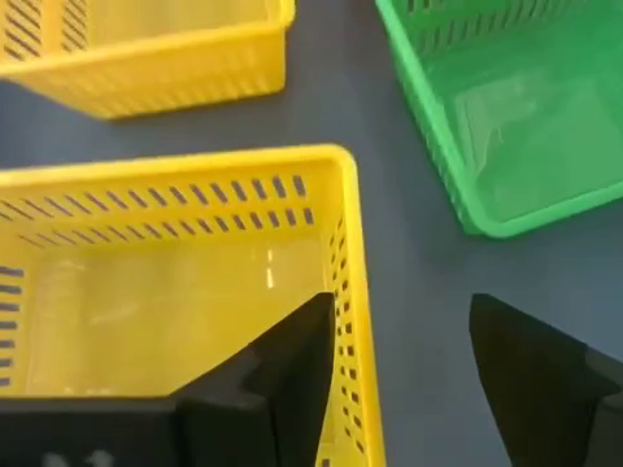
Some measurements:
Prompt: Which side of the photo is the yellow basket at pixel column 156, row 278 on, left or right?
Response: left

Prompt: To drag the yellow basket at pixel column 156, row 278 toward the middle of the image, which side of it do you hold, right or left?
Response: right

